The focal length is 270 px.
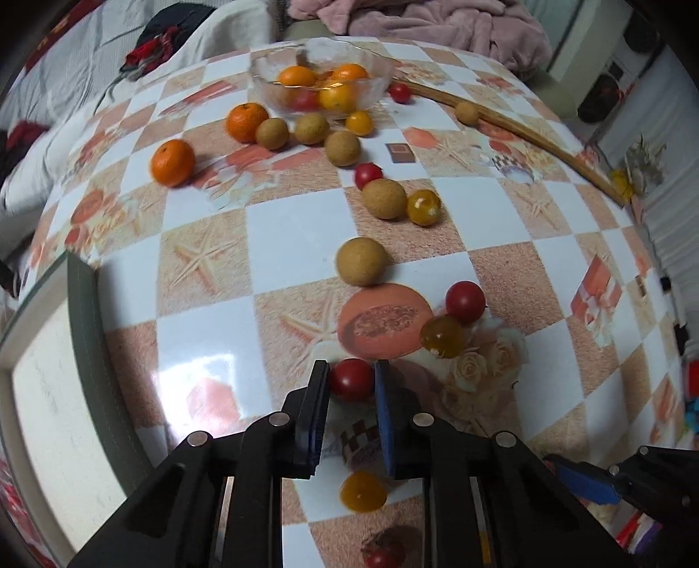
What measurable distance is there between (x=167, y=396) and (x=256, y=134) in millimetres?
184

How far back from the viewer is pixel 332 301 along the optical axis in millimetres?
142

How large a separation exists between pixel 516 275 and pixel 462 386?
8.5cm

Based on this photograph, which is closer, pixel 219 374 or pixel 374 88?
pixel 219 374

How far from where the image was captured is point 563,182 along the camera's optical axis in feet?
0.666

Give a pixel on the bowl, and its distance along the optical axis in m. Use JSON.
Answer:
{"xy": [375, 85], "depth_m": 0.160}

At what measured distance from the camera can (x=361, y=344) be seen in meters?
0.135

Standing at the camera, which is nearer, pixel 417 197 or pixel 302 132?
pixel 417 197

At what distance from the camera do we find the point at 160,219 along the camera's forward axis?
153 mm

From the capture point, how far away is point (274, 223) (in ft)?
0.512

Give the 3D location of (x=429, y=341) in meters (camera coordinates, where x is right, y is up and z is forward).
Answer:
(0.036, -0.020, 0.122)

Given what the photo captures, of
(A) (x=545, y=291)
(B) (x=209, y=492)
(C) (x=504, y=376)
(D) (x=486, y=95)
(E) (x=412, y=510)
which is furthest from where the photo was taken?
(D) (x=486, y=95)

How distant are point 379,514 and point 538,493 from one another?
92 millimetres

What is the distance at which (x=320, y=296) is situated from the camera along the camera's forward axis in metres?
0.142

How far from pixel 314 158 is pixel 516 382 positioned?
20.1cm

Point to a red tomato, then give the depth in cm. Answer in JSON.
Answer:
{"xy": [351, 379], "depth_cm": 11.0}

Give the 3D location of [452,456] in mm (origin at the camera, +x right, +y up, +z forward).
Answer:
(28, -44, 61)

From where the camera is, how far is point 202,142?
18.2cm

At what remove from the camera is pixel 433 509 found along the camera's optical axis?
1.81 inches
